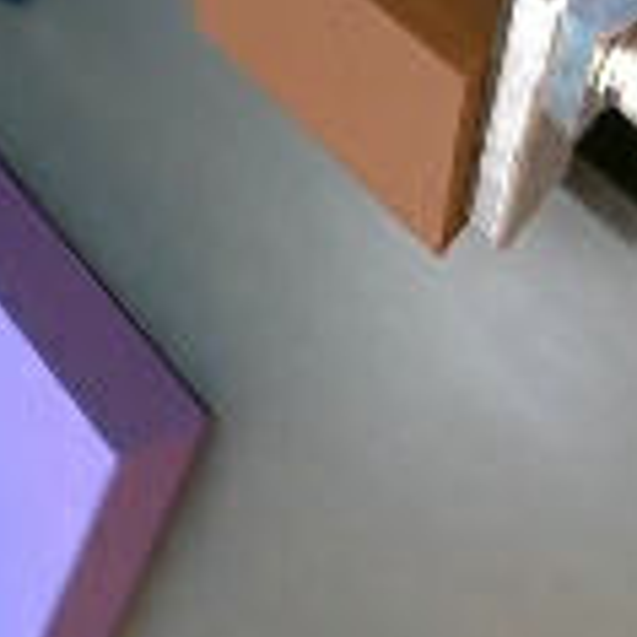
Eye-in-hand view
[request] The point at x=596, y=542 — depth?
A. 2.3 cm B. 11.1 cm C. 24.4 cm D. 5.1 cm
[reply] C.
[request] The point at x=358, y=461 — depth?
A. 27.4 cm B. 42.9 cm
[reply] A.
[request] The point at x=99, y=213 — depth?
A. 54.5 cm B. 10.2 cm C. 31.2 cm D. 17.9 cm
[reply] C.
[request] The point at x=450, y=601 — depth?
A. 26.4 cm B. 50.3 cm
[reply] A.
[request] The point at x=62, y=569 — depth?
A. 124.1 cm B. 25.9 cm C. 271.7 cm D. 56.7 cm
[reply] B.
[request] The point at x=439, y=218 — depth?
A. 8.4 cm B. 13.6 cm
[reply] B.
